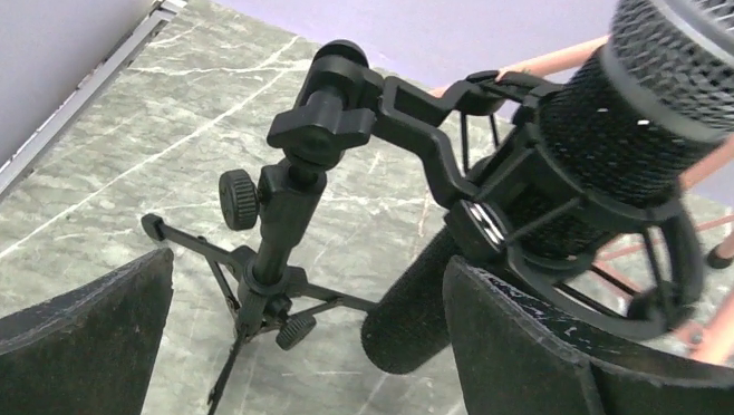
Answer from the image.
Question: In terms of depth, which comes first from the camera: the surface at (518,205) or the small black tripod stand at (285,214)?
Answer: surface at (518,205)

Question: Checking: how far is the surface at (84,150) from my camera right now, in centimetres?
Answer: 33.5

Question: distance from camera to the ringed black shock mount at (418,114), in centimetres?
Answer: 15.5

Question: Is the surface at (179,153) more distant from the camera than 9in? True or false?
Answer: true

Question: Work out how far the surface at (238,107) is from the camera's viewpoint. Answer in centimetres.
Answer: 41.1

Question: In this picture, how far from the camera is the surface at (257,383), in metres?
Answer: 0.283

